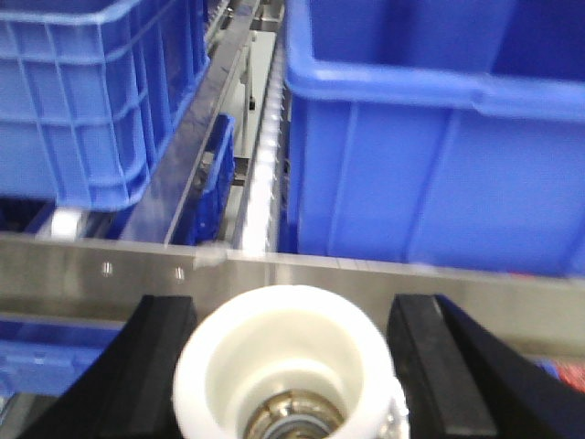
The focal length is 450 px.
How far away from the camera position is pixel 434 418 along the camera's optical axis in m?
0.081

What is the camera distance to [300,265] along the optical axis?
14.79 inches

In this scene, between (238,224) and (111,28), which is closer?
(111,28)

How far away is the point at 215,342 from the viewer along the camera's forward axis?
0.102 meters

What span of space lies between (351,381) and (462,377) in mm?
24

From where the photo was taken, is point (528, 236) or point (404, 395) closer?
point (404, 395)

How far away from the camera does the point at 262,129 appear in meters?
0.625

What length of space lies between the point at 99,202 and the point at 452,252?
1.006ft

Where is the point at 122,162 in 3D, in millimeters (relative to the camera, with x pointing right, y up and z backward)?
(-146, 37, -394)

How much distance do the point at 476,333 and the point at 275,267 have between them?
0.282 metres

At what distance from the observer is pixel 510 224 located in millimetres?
361

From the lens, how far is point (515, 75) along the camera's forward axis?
2.189ft

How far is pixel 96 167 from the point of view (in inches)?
15.25

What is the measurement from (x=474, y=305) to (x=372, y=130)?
0.190m

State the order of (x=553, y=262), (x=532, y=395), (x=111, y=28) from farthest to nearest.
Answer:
(x=553, y=262), (x=111, y=28), (x=532, y=395)

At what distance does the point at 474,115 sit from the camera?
29.8 centimetres

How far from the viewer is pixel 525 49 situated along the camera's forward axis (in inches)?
25.64

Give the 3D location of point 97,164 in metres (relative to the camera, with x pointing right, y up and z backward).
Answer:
(-0.164, 0.034, -0.386)

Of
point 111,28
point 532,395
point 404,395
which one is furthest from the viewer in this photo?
point 111,28

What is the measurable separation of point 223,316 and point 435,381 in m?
0.049

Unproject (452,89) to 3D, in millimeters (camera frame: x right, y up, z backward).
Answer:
(96, 70, -279)

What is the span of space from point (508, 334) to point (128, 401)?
1.314 feet

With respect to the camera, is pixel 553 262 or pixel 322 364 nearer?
pixel 322 364
